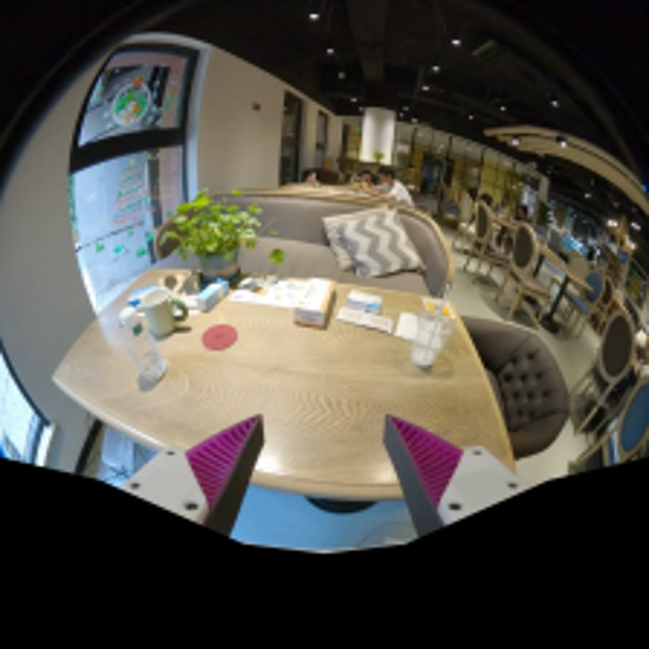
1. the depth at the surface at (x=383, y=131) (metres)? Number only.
3.91
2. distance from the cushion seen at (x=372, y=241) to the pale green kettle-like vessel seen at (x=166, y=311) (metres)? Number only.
1.12
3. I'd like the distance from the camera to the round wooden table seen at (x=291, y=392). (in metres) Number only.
0.46
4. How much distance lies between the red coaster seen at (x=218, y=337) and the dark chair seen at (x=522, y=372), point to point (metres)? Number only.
1.04
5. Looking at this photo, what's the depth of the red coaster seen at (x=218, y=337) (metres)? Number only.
0.56
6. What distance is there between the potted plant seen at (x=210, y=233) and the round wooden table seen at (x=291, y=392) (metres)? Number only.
0.50
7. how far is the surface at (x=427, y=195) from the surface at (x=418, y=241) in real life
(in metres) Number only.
5.08
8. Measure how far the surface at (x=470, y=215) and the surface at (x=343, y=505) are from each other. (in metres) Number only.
3.96
